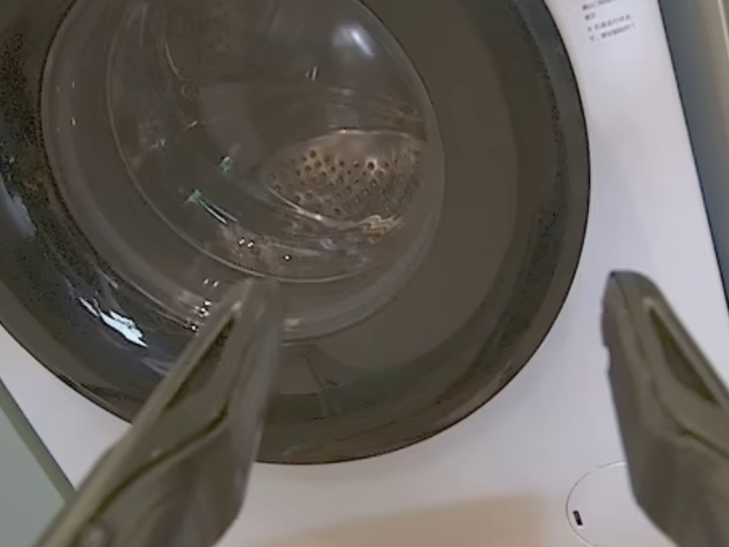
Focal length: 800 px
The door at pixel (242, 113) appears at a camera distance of 0.571 m.
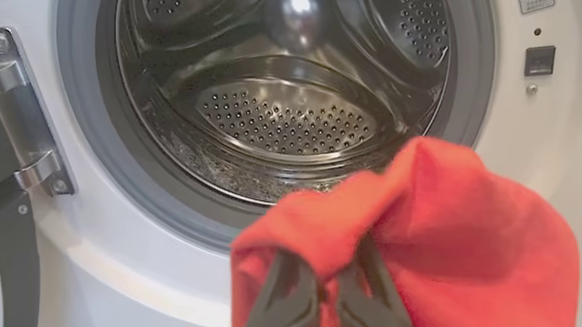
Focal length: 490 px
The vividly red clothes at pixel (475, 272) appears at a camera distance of 0.105 m.
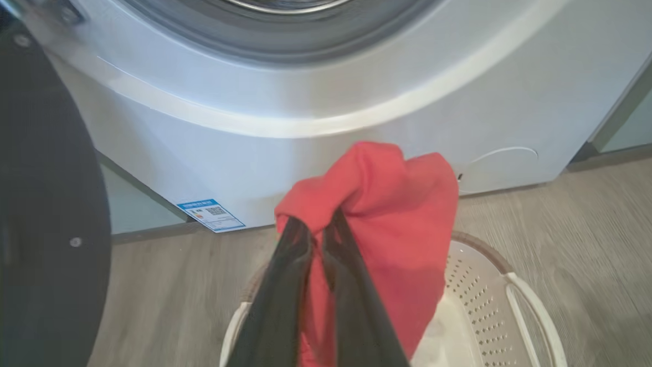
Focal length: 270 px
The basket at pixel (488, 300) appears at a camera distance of 0.297 m.
